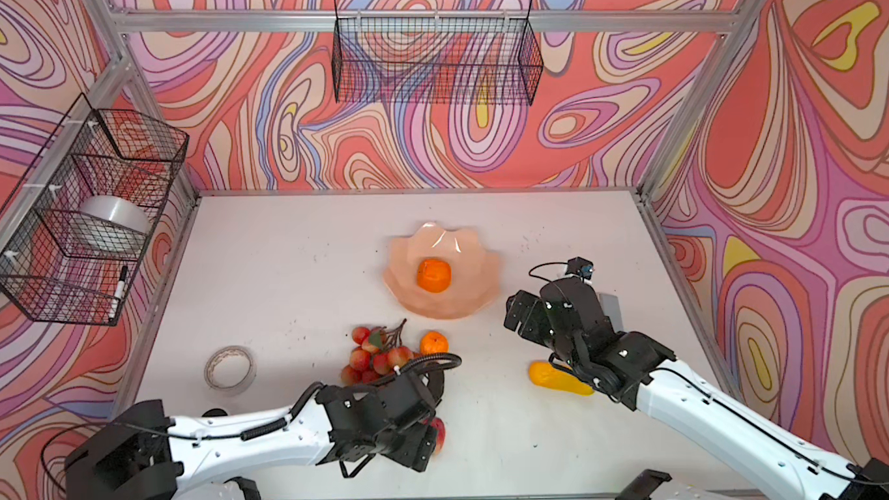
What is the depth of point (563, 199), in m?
1.26
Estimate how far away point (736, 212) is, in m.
0.95
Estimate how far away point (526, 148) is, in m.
1.18
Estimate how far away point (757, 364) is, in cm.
89.9
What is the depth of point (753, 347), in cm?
90.7
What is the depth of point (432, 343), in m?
0.93
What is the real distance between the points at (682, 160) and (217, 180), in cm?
116.6
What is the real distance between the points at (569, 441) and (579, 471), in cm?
4.9
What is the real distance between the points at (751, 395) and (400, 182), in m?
0.88
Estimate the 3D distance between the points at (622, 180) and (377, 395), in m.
0.97
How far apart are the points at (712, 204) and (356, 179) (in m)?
0.82
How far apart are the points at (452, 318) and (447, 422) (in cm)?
19.4
